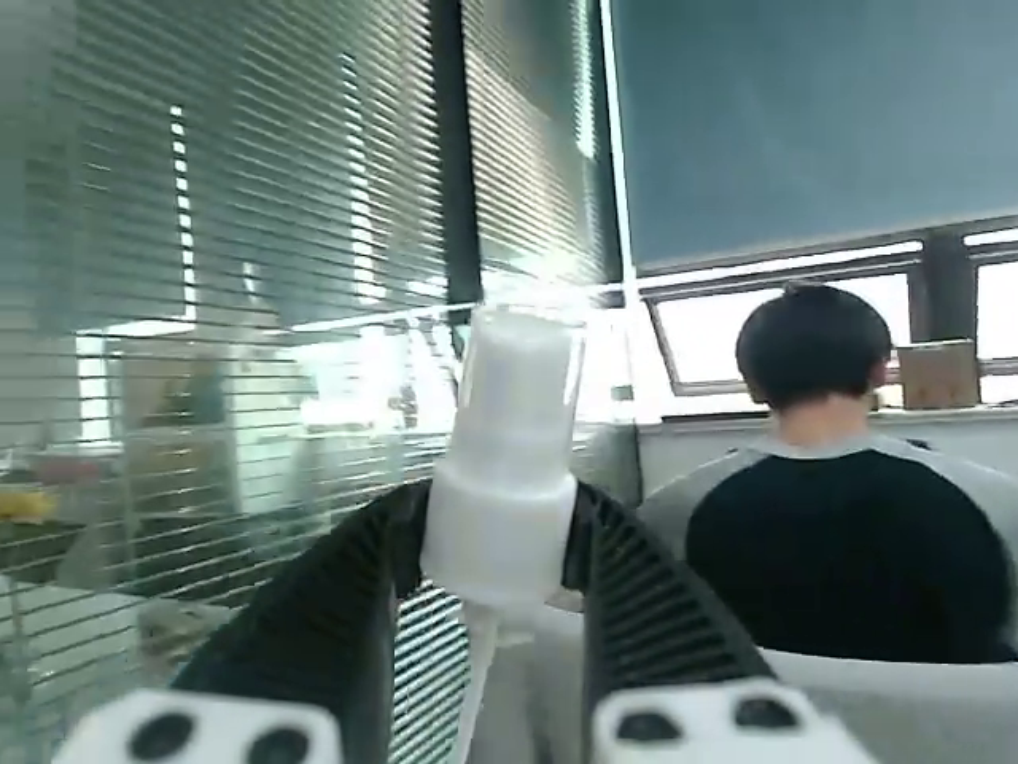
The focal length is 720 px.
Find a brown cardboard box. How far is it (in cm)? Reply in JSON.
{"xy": [939, 370], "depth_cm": 168.2}
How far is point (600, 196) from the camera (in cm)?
169.4
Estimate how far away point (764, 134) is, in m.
1.83
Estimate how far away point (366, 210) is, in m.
1.00
